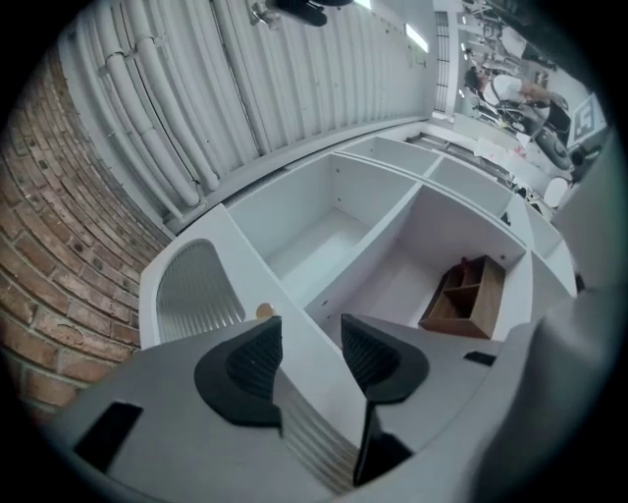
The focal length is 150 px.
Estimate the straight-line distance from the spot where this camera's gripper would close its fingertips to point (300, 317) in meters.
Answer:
0.057

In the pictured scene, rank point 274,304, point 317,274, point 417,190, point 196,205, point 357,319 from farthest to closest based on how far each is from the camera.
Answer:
point 196,205, point 317,274, point 417,190, point 274,304, point 357,319

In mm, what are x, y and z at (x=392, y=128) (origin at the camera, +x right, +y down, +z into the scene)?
(1267, -1901, 1805)

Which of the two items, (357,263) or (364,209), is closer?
(357,263)

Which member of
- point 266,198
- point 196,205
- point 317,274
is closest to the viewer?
point 266,198

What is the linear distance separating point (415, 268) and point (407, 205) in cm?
24.4

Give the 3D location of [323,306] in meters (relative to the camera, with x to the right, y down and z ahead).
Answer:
(0.018, 0.098, 0.236)

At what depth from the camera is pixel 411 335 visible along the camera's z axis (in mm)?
55

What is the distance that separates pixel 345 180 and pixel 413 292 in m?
0.429

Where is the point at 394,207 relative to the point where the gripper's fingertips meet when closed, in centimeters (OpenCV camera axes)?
(15.4, -13.1, 15.4)

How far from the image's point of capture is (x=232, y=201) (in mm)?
1053

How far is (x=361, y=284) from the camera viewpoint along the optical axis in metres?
0.400

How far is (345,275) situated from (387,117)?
3.155 m

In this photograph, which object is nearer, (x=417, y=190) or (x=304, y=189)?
(x=417, y=190)

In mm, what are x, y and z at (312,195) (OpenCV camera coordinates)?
(1, -189, 525)

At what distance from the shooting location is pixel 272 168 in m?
1.163

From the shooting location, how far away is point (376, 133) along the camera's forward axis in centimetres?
162.5

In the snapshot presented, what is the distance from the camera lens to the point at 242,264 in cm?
20.7

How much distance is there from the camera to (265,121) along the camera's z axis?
1029 mm

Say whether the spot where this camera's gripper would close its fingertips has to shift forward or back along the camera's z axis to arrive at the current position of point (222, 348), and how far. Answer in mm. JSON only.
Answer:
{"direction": "back", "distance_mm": 55}

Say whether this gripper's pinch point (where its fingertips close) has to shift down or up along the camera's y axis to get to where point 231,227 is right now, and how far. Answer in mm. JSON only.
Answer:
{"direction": "up", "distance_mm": 92}

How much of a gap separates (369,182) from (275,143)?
125.0 cm

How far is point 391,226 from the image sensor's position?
265 millimetres

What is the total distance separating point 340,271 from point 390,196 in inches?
12.78

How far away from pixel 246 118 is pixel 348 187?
1172 millimetres

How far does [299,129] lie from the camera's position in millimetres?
1301

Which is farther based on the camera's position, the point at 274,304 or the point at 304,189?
the point at 304,189
